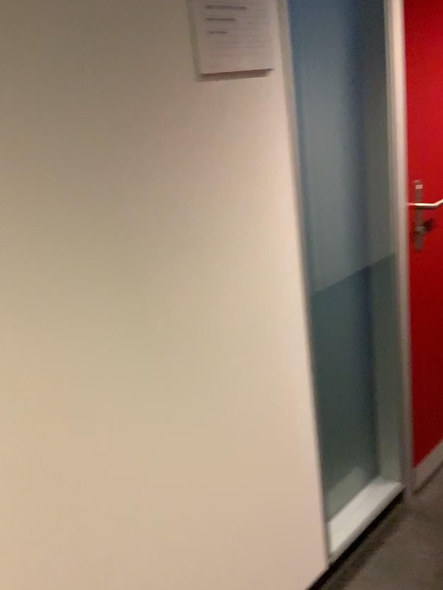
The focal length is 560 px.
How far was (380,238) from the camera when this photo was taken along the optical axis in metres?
1.74

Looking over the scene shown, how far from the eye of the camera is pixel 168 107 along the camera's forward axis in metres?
1.05

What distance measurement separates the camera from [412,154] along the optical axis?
5.86 feet

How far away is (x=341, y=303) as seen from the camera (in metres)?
1.79

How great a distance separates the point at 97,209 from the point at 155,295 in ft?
0.69

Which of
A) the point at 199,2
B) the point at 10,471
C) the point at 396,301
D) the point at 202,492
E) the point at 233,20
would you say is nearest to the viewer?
the point at 10,471

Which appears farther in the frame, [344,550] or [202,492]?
[344,550]

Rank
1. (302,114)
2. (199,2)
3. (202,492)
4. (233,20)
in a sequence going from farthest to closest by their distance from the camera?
(302,114) → (202,492) → (233,20) → (199,2)

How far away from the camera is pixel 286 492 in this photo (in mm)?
1511

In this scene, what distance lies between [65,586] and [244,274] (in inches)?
28.0

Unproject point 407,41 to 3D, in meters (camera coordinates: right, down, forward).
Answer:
(0.54, -0.74, 1.63)

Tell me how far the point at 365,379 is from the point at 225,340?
0.83 metres

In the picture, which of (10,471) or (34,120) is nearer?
(34,120)

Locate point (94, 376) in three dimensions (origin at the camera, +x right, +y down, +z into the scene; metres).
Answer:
(-0.23, 0.15, 1.02)

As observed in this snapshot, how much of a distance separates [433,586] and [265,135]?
1.41m

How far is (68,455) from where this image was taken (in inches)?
39.6

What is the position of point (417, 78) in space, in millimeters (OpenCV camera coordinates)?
(606, -671, 1726)

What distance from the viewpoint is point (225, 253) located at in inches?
47.8

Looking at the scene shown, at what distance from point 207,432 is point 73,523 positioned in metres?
0.34

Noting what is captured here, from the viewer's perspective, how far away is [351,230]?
5.77 feet

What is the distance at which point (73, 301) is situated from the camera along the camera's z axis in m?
0.97

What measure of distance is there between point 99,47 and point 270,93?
448 mm
